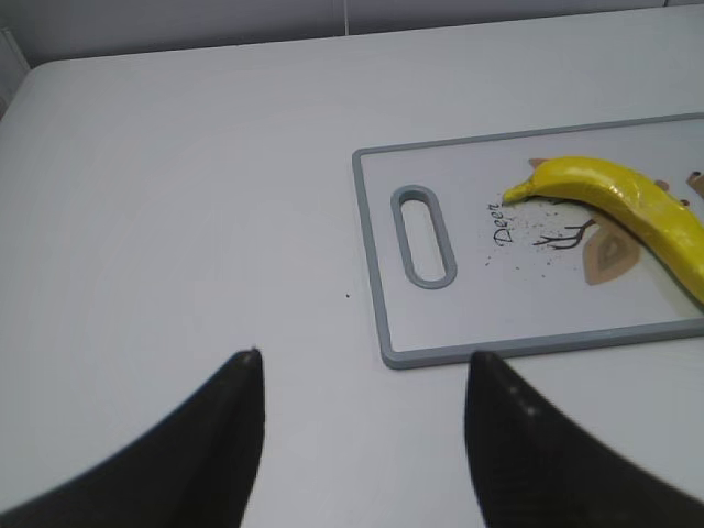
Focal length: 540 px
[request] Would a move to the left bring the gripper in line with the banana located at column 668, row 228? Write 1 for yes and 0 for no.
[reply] 0
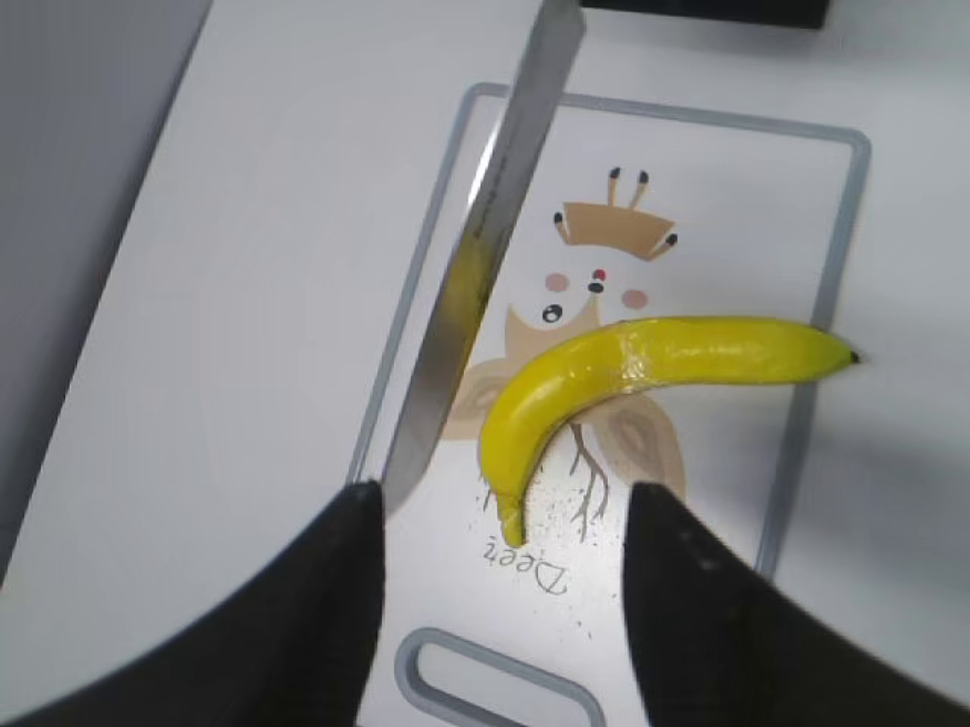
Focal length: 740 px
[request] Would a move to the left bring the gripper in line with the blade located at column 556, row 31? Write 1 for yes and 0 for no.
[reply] 0
